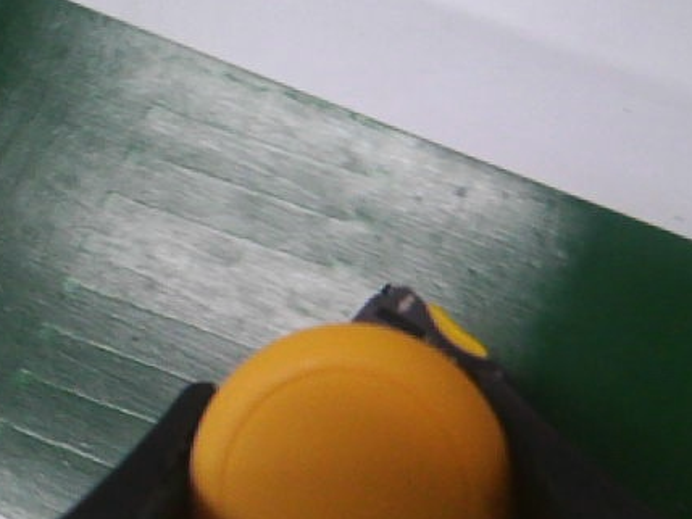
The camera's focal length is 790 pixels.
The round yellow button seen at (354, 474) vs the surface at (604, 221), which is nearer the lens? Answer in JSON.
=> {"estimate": "round yellow button seen at (354, 474)"}
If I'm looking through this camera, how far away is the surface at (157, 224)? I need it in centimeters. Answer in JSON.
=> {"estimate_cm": 23.6}
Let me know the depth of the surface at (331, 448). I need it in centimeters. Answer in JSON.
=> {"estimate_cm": 9.0}
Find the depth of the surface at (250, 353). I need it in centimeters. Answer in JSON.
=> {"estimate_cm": 22.8}
